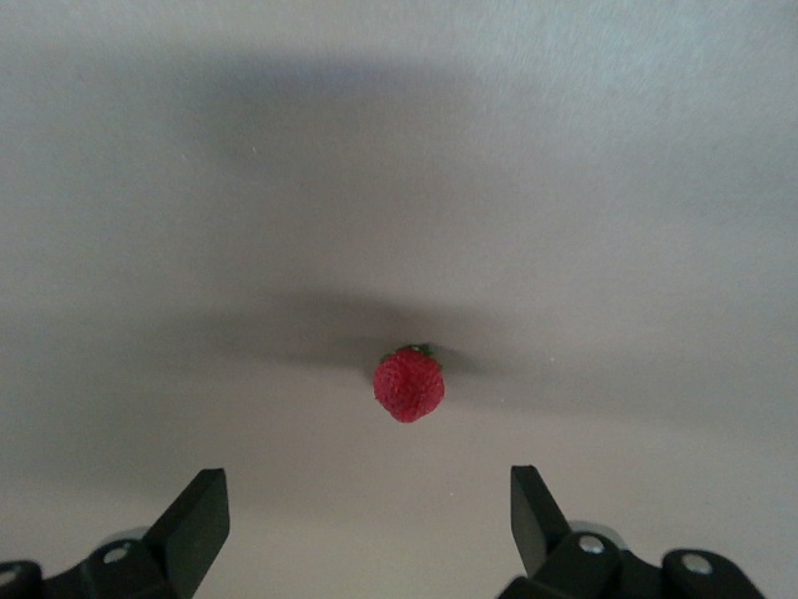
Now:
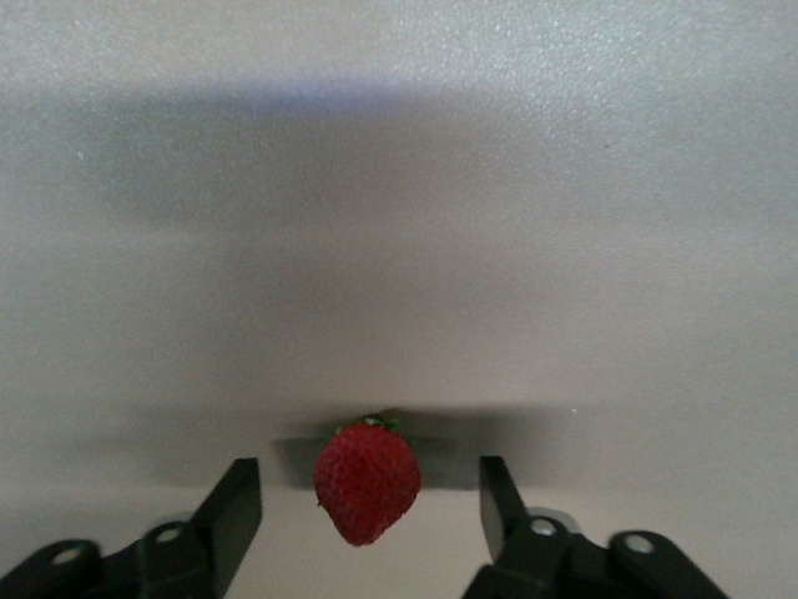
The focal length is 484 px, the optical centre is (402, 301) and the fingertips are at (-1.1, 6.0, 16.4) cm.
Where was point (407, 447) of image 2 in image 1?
[438, 367]
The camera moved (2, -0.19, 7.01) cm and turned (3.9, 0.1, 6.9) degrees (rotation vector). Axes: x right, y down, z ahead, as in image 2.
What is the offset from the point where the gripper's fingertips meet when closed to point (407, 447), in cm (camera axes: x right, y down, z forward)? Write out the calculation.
Match in image 1: (438, 367)
Lens distortion: small
Corrected for the turn = (438, 367) rotated by (-3.9, -0.1, -6.9) degrees = (447, 396)
Shift in y = 396 − 447 = -51 px
Pixels from centre = 396 − 301 = 95 px
Depth = (focal length × move down − pixels from centre × move ahead) / shift = (484 × (-0.19) − 95 × 7.01) / (-51) = (-91.96 − 665.95) / (-51) = -757.91 / (-51) = 14.9 cm
Right of the camera = (x − centre x) × depth / focal length = (407 − 402) × 14.9 / 484 = 0.2 cm
Down from the camera = (y − centre y) × depth / focal length = (447 − 301) × 14.9 / 484 = 4.5 cm
From the fingertips = (right, down, depth) − fingertips = (0.2, 4.5, 14.9) − (-1.1, 6.0, 16.4) = (1.3, -1.5, -1.5) cm
Between the fingers? maybe
